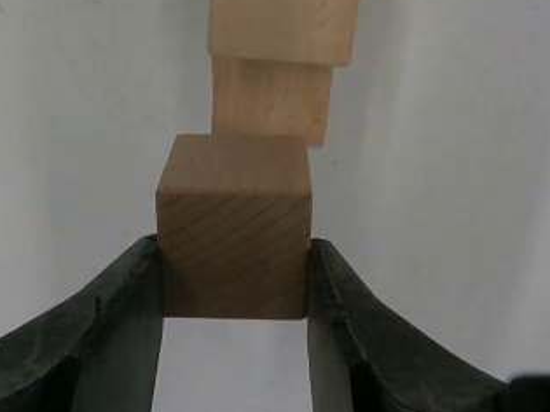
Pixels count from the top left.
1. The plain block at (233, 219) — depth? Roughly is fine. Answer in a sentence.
The plain block at (233, 219) sits about 13 centimeters away.
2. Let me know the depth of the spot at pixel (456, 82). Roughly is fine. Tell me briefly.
Approximately 25 centimeters.
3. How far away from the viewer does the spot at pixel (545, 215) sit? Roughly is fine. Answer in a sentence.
That's 27 centimeters.
